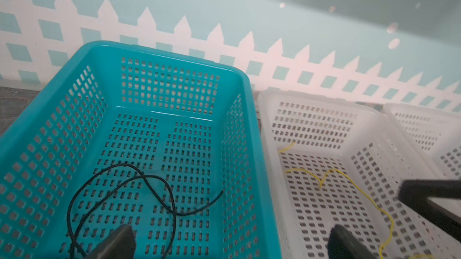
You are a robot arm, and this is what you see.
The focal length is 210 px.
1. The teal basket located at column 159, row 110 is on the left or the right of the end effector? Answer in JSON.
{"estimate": "left"}
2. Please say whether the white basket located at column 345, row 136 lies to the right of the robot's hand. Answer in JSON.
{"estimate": true}
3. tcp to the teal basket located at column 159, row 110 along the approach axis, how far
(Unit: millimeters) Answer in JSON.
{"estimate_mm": 303}
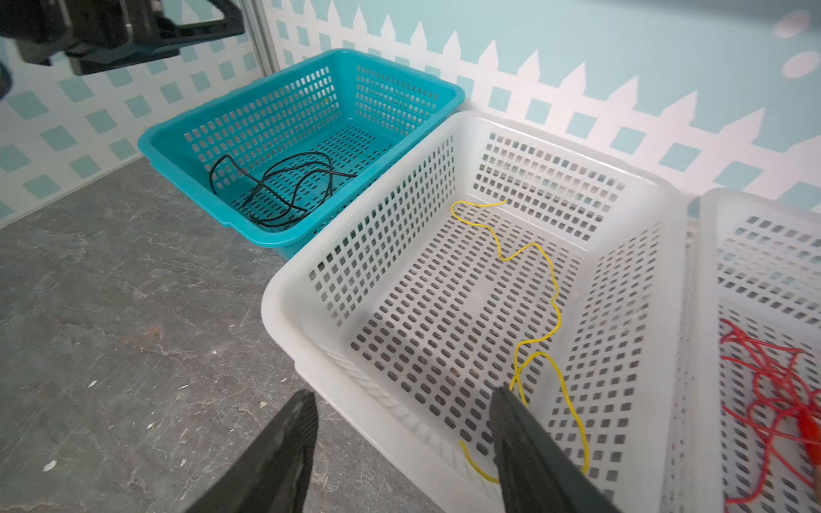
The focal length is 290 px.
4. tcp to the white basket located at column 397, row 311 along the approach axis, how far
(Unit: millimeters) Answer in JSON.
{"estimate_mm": 195}
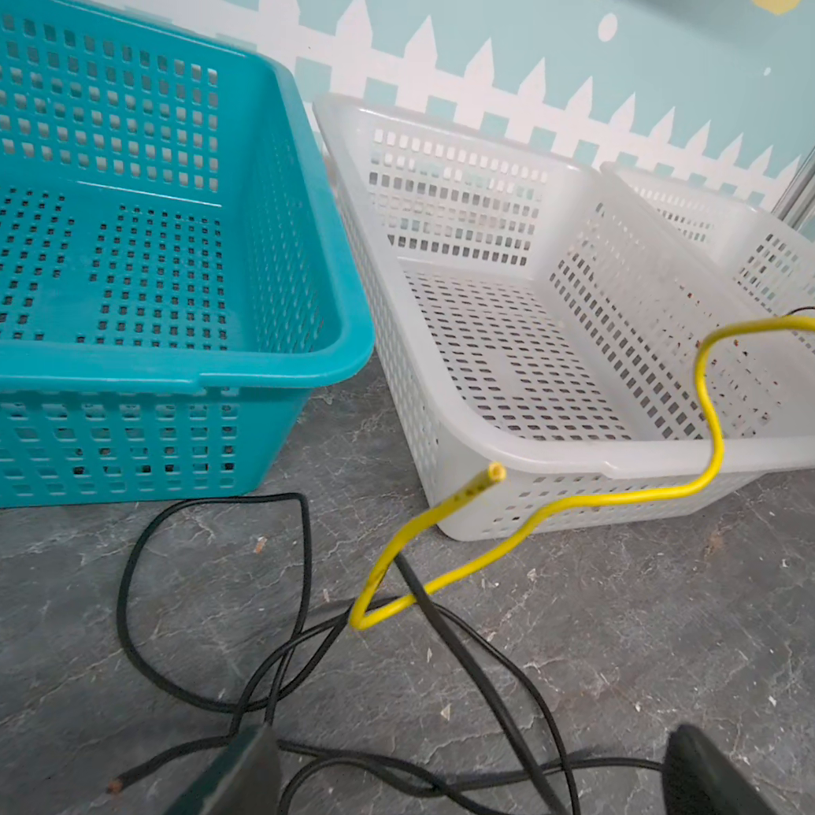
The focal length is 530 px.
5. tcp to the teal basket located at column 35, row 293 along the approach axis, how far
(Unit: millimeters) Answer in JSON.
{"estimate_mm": 252}
